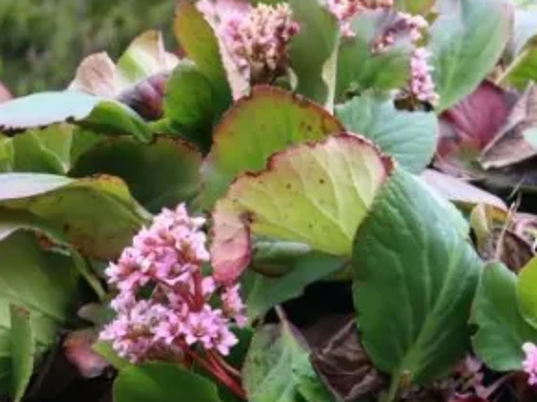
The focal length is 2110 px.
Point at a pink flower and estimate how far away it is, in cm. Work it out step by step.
Position in the image: (171, 295)
Endpoints: (165, 210), (174, 358)
Span in pixels = sqrt((174 - 165)^2 + (358 - 210)^2) = 148 px
Physical span: about 9.0 cm
Distance from the camera = focal length * physical span / span in pixels = 2110 * 9.0 / 148 = 128.3 cm
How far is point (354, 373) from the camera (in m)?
1.336
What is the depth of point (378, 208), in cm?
129.9
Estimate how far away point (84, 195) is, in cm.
134.3
